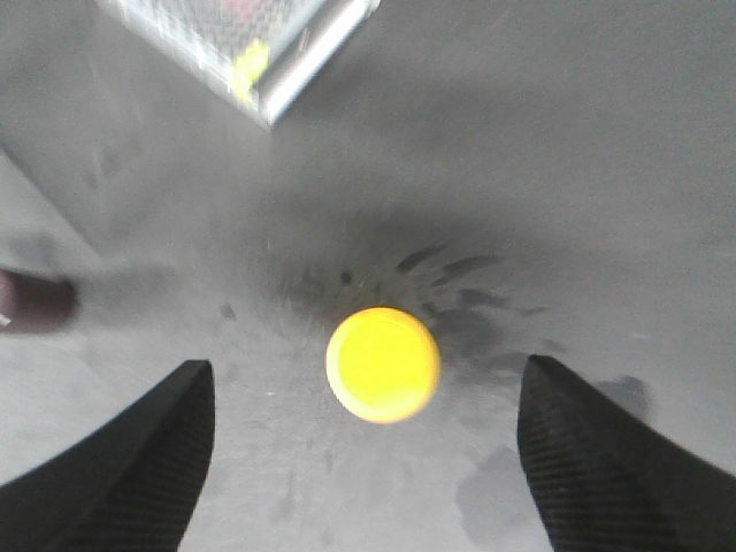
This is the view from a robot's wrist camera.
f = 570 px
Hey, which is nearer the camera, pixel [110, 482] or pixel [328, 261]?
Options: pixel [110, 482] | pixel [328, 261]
pixel [110, 482]
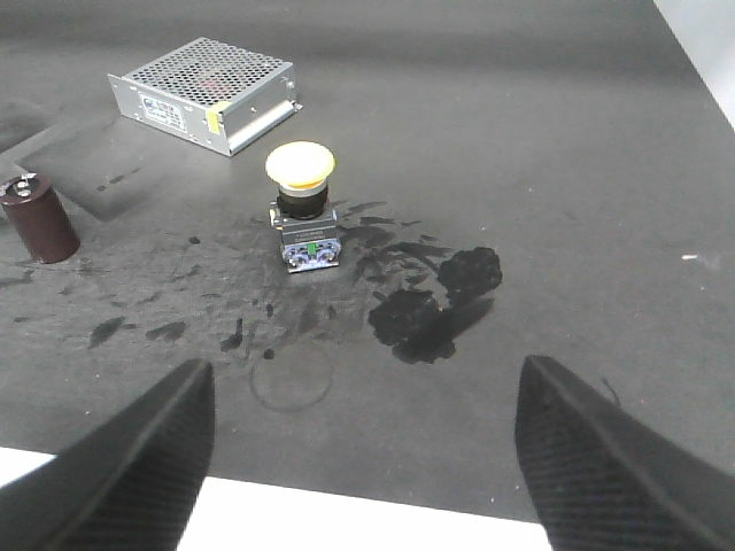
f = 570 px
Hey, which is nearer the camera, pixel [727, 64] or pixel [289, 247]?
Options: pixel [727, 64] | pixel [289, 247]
pixel [289, 247]
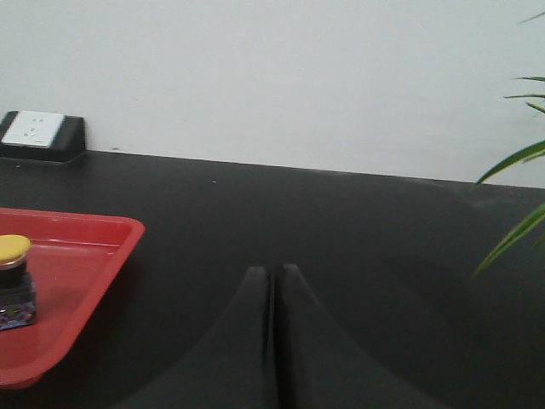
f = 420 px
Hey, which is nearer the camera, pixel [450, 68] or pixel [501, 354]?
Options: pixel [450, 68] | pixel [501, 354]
pixel [501, 354]
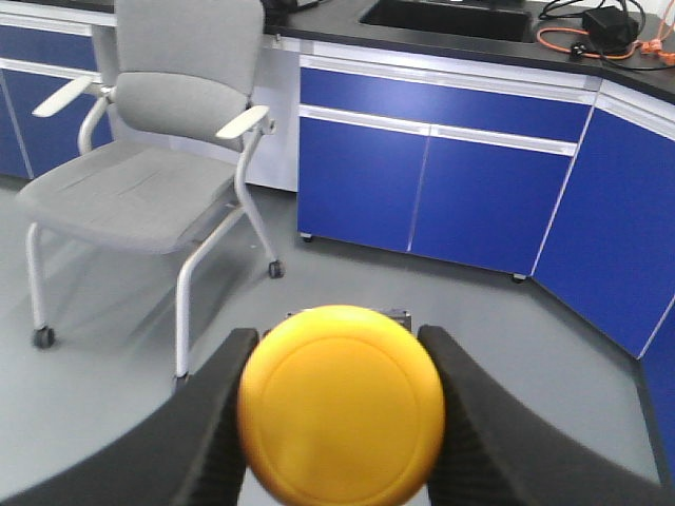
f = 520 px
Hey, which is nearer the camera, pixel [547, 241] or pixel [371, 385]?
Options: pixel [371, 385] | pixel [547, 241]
pixel [371, 385]
